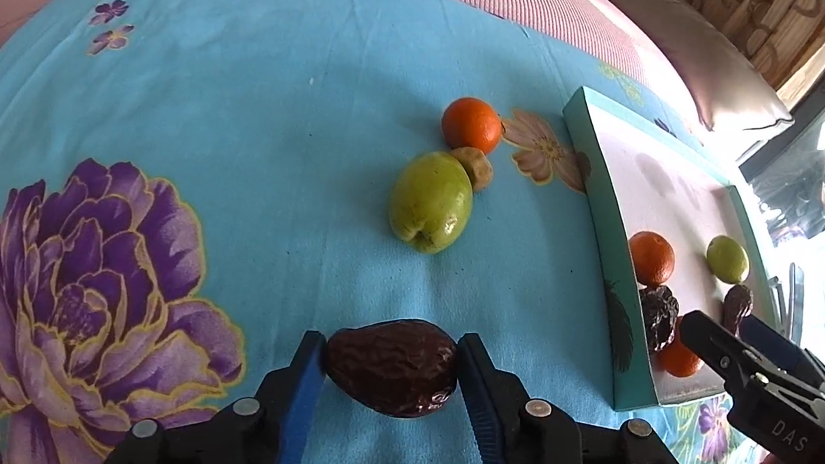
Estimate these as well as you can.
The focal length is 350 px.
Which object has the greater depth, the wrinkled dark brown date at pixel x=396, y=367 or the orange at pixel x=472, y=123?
the orange
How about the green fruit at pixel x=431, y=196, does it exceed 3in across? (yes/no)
no
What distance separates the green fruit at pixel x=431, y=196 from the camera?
5.6in
